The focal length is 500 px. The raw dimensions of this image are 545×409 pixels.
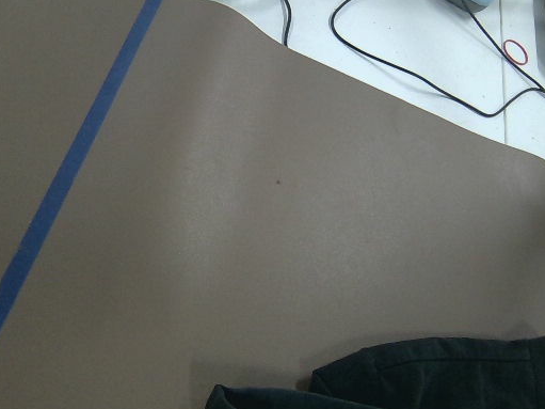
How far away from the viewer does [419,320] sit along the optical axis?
321 mm

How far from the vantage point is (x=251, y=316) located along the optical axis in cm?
28.2

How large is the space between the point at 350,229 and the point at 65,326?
182 mm

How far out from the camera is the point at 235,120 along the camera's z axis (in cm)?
33.4

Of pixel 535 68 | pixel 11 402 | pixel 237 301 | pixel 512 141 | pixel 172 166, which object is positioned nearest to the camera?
pixel 11 402

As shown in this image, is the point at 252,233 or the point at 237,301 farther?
the point at 252,233

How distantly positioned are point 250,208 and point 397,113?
0.158 meters

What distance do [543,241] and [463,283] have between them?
0.095 m

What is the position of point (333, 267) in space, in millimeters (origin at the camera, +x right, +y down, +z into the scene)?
(38, 40, 314)

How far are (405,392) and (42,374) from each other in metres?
0.199

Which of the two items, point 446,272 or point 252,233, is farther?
point 446,272

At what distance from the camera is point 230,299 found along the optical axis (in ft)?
0.923

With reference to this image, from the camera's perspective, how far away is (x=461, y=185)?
38.4 centimetres

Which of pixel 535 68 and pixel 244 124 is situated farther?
pixel 535 68

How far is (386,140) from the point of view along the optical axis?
1.235ft

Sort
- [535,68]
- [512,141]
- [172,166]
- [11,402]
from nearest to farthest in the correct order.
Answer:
[11,402] < [172,166] < [512,141] < [535,68]

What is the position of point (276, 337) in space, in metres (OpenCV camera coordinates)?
(0.002, 0.076, 0.282)

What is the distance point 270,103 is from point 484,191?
0.600 feet

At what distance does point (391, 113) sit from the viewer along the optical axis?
15.37 inches

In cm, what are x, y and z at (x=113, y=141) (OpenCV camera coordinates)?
(-9.5, -3.8, 29.5)

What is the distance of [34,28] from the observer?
1.012 feet

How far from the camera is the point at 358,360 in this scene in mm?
290

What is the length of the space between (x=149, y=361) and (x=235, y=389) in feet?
0.151
